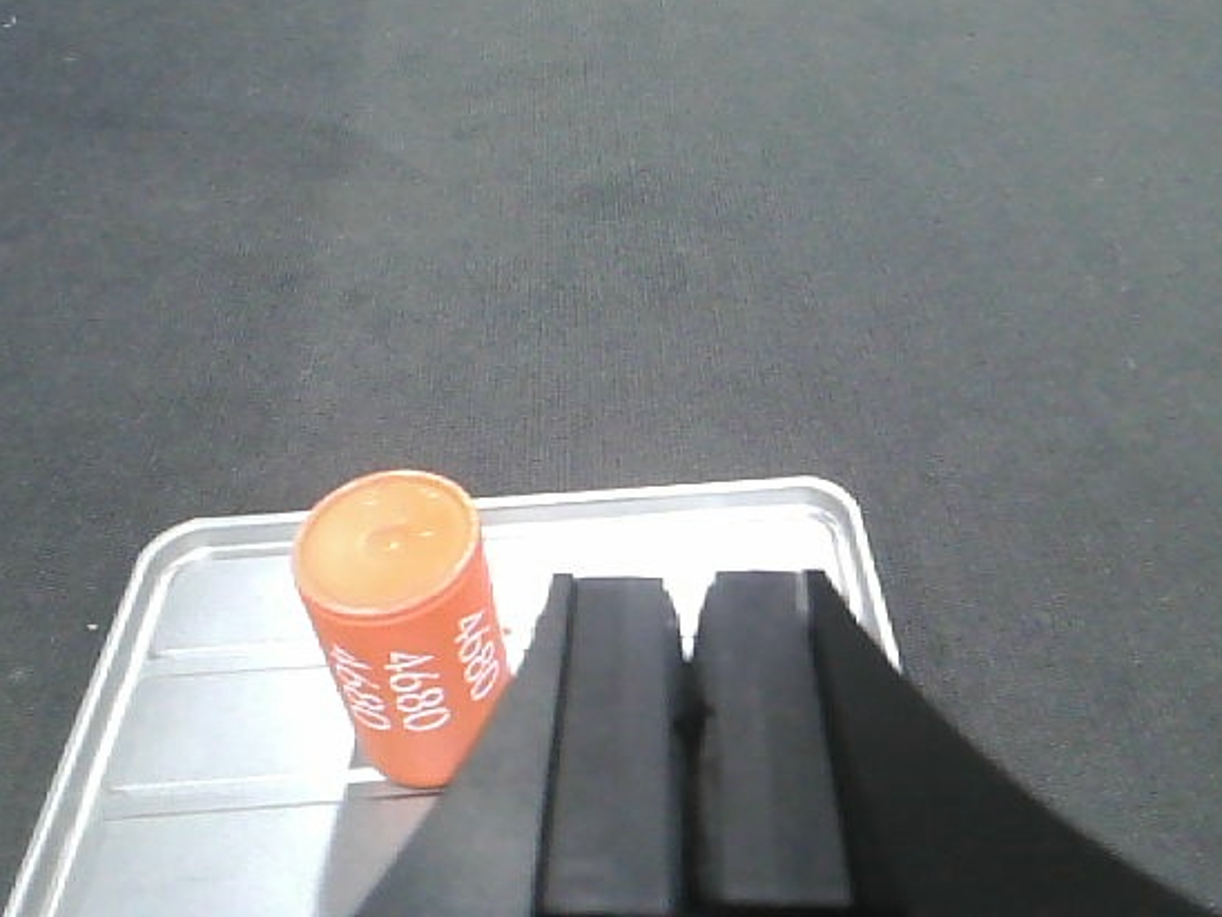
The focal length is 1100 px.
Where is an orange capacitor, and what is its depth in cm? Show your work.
Location: (402, 628)
Edges: (322, 647), (495, 612)
Size in pixels = √((495 − 322)² + (647 − 612)²) = 177 px
Real size ≈ 4.2 cm
Distance from the camera = focal length × real size ÷ size in pixels = 1100 × 4.2 ÷ 177 = 26.1 cm
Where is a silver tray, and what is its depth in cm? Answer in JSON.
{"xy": [208, 603], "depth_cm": 34.3}
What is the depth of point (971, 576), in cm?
35.4
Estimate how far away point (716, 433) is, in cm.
40.5
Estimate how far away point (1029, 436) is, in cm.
40.3
